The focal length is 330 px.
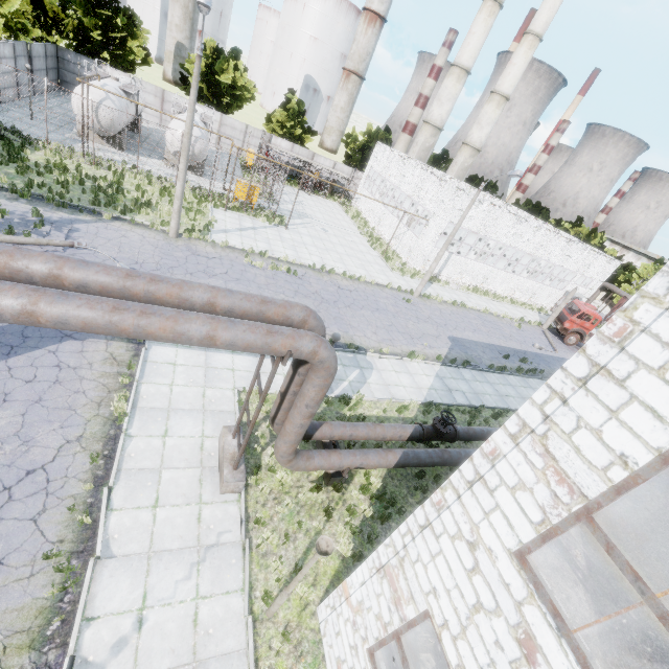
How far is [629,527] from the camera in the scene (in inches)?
269

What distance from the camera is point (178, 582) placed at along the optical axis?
7105 mm

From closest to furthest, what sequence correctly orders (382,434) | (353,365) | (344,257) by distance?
(382,434)
(353,365)
(344,257)

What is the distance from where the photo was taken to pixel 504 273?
115ft

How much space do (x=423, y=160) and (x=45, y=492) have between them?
4913 cm

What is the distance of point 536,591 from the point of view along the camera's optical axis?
11.9 ft

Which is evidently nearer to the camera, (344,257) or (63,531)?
(63,531)

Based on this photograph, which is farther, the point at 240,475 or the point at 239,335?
the point at 240,475

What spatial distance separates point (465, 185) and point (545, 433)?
170ft

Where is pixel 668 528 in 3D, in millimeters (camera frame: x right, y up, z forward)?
(7313, -4246, 7324)

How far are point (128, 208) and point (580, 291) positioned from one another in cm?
4661

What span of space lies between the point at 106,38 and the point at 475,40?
125 ft

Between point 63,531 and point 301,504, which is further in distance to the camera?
point 301,504

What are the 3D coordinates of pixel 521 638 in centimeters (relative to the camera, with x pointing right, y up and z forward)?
(205, -334, 368)

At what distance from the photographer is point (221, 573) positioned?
7.52 meters

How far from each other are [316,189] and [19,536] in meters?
40.5

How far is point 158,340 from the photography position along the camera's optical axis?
18.0 ft

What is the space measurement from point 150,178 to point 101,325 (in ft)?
78.4

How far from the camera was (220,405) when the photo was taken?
11.1 metres

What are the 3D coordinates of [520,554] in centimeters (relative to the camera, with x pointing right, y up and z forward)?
(214, -254, 386)

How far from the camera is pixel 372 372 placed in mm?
16000

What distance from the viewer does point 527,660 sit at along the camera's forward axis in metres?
3.59

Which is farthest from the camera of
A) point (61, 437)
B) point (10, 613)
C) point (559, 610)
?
point (61, 437)
